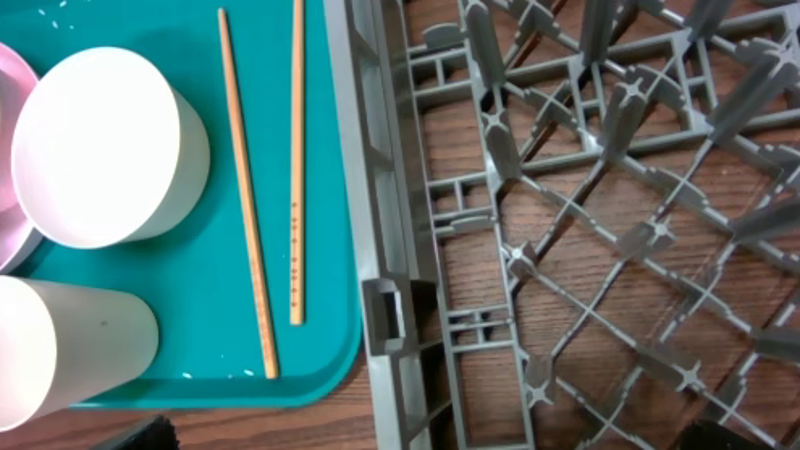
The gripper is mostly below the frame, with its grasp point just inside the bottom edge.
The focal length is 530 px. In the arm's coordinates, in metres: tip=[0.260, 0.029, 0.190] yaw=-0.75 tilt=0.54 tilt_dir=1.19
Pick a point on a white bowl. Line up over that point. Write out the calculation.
White bowl: pixel (110, 149)
Where the gripper would land: (503, 346)
Error right in the image ≈ -0.256 m
Error up in the image ≈ 0.121 m
Image right, in the arm's axes = (cos(yaw), sin(yaw)) = (cos(-0.75), sin(-0.75)) = (0.732, -0.682)
Image up, in the arm's axes = (-sin(yaw), cos(yaw)) = (0.682, 0.732)
Move = error right × image right + error up × image up = -0.256 × (0.732, -0.682) + 0.121 × (0.682, 0.732) = (-0.105, 0.263) m
Target = tip + move = (0.260, 0.029) + (-0.105, 0.263) = (0.155, 0.292) m
Length of the move = √((-0.105)² + 0.263²) = 0.283 m
Already lined up (within 0.02 m)? 0.283 ≥ 0.02, so no
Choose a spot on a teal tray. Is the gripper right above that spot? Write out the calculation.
Teal tray: pixel (138, 7)
Where the gripper would land: (503, 346)
Error right in the image ≈ -0.256 m
Error up in the image ≈ 0.228 m
Image right, in the arm's axes = (cos(yaw), sin(yaw)) = (cos(-0.75), sin(-0.75)) = (0.732, -0.682)
Image up, in the arm's axes = (-sin(yaw), cos(yaw)) = (0.682, 0.732)
Move = error right × image right + error up × image up = -0.256 × (0.732, -0.682) + 0.228 × (0.682, 0.732) = (-0.032, 0.341) m
Target = tip + move = (0.260, 0.029) + (-0.032, 0.341) = (0.228, 0.370) m
Length of the move = √((-0.032)² + 0.341²) = 0.342 m
Lined up (within 0.02 m)? 0.342 ≥ 0.02, so no
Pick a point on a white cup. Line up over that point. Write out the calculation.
White cup: pixel (46, 342)
Where the gripper would land: (503, 346)
Error right in the image ≈ -0.219 m
Error up in the image ≈ 0.002 m
Image right, in the arm's axes = (cos(yaw), sin(yaw)) = (cos(-0.75), sin(-0.75)) = (0.732, -0.682)
Image up, in the arm's axes = (-sin(yaw), cos(yaw)) = (0.682, 0.732)
Move = error right × image right + error up × image up = -0.219 × (0.732, -0.682) + 0.002 × (0.682, 0.732) = (-0.159, 0.151) m
Target = tip + move = (0.260, 0.029) + (-0.159, 0.151) = (0.101, 0.180) m
Length of the move = √((-0.159)² + 0.151²) = 0.219 m
Already lined up (within 0.02 m)? 0.219 ≥ 0.02, so no
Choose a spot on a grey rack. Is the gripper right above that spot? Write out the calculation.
Grey rack: pixel (792, 12)
Where the gripper would land: (503, 346)
Error right in the image ≈ 0.140 m
Error up in the image ≈ 0.165 m
Image right, in the arm's axes = (cos(yaw), sin(yaw)) = (cos(-0.75), sin(-0.75)) = (0.732, -0.682)
Image up, in the arm's axes = (-sin(yaw), cos(yaw)) = (0.682, 0.732)
Move = error right × image right + error up × image up = 0.140 × (0.732, -0.682) + 0.165 × (0.682, 0.732) = (0.215, 0.025) m
Target = tip + move = (0.260, 0.029) + (0.215, 0.025) = (0.475, 0.054) m
Length of the move = √(0.215² + 0.025²) = 0.216 m
Lined up (within 0.02 m)? 0.216 ≥ 0.02, so no
